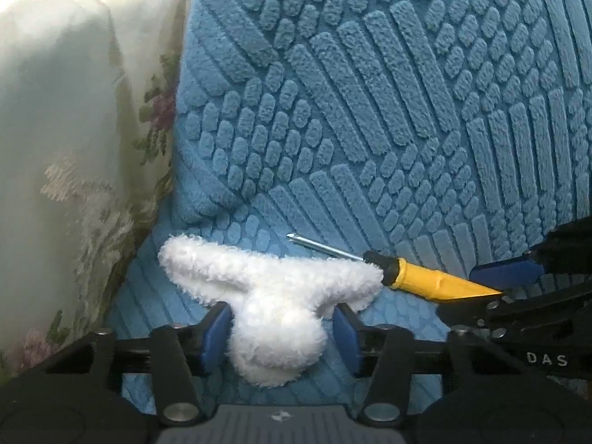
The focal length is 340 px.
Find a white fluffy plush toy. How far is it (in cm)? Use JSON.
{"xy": [279, 299], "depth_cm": 13.5}
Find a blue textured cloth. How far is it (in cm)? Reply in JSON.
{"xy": [433, 106], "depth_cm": 12.9}
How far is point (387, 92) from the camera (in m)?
0.129
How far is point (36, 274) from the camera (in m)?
0.090
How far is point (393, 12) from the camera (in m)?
0.105
